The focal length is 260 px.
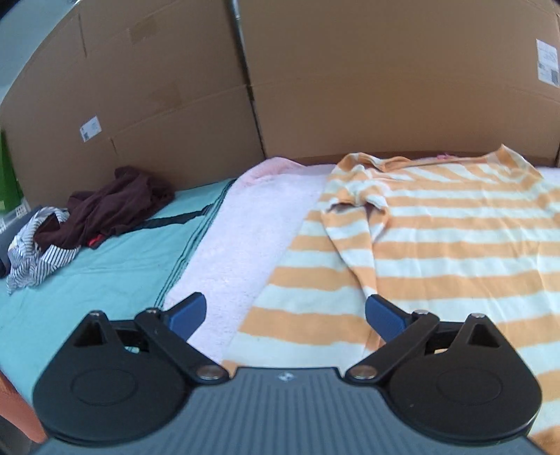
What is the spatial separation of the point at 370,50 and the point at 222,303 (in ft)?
1.31

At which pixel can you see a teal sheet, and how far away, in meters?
[105, 277], 0.294 meters

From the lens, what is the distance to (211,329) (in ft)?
0.61

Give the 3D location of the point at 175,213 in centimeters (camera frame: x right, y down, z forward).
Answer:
(-19.1, -3.7, 41.6)

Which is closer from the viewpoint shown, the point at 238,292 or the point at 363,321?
the point at 363,321

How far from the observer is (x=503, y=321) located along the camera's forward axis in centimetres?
12.6

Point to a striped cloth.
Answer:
(39, 252)

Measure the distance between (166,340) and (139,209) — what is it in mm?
417

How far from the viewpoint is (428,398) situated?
1.82 inches

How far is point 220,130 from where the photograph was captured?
44.8cm

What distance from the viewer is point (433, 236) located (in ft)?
0.74

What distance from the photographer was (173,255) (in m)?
0.30

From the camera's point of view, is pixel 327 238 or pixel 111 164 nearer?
pixel 327 238

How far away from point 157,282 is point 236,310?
0.12m

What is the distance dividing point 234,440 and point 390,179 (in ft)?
1.16

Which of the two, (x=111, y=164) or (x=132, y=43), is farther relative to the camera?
(x=111, y=164)

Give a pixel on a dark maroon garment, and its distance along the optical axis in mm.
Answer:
[116, 206], 404 mm

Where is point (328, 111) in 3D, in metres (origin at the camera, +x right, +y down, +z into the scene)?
(0.066, -0.199, 0.386)

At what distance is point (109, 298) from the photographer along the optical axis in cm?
25.3

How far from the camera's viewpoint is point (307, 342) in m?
0.16

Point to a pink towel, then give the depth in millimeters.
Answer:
[242,238], 291 millimeters
